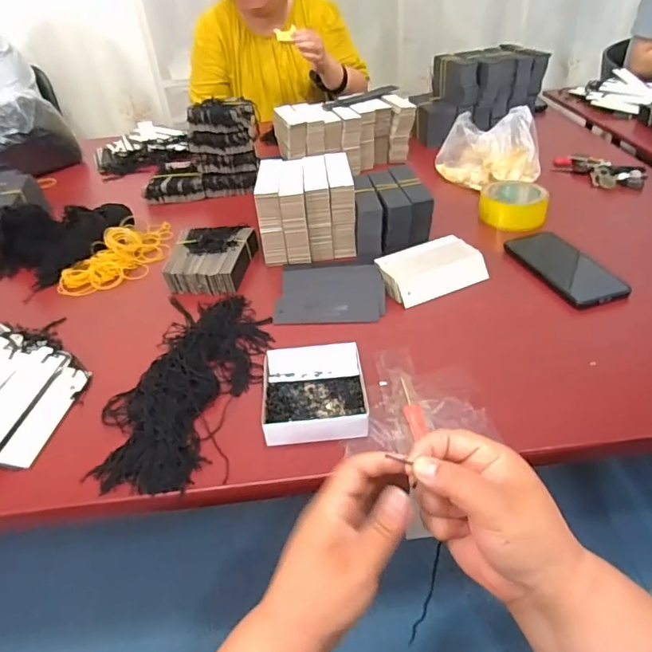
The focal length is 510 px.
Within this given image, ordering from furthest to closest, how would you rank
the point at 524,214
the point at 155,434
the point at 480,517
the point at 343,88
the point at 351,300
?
the point at 343,88
the point at 524,214
the point at 351,300
the point at 155,434
the point at 480,517

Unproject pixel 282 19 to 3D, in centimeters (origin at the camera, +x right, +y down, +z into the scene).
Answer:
(-11.8, -83.5, 139.0)

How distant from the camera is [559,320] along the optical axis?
1.953 feet

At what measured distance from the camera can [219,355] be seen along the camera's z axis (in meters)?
0.56

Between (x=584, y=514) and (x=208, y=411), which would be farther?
(x=584, y=514)

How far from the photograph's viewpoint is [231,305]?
24.80 inches

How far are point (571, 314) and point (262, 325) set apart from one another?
363mm

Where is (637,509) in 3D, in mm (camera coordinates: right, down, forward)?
(709, 418, 1161)

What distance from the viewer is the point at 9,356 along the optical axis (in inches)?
21.57

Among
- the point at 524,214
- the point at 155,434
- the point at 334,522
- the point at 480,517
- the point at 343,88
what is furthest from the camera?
the point at 343,88

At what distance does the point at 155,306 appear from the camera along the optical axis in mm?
675

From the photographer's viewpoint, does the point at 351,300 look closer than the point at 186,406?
No

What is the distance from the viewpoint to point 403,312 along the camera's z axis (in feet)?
2.06

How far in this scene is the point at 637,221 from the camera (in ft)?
2.55

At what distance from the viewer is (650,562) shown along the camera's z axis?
1.10m

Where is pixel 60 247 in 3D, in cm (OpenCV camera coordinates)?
(-39.2, -11.6, 75.3)

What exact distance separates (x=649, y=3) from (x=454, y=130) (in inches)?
38.95

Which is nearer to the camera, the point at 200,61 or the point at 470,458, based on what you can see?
the point at 470,458

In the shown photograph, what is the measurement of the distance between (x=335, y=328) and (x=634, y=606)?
0.38 m

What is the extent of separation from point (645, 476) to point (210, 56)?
156.5 centimetres

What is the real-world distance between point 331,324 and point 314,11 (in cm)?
115.8

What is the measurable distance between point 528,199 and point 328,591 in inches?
26.24

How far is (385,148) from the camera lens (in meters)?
0.98
